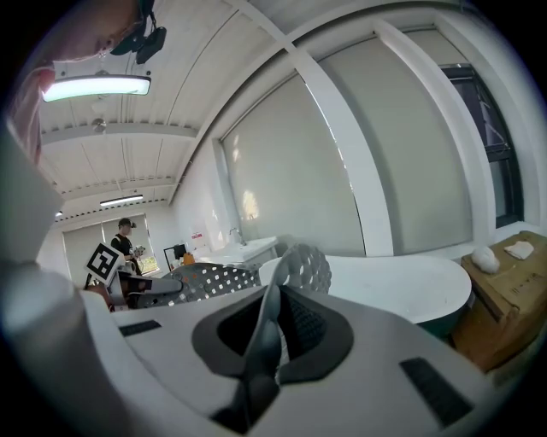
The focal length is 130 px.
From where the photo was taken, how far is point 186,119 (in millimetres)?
1477

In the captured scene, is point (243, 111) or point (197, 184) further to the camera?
point (197, 184)

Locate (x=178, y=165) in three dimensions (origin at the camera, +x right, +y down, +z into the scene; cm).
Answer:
(-231.5, -135.4, 251.4)

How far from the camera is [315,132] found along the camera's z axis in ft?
3.452

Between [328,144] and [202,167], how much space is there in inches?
83.19

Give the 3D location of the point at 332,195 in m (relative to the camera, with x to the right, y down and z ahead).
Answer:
(0.507, -0.235, 1.100)

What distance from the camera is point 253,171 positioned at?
158.0 cm

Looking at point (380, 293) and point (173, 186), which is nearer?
point (380, 293)

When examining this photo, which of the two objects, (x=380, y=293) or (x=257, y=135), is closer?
(x=380, y=293)

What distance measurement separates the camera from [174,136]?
1511mm

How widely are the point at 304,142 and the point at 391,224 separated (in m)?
1.070

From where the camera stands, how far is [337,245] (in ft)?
3.770

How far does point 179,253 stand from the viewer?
3739mm

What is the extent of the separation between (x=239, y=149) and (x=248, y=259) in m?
1.494

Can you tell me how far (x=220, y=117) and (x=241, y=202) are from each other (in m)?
1.352

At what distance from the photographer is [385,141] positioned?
73.3 centimetres

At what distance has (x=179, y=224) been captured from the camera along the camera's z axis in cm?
363.0

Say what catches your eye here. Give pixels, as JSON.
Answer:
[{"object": "sheet", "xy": [209, 277]}]
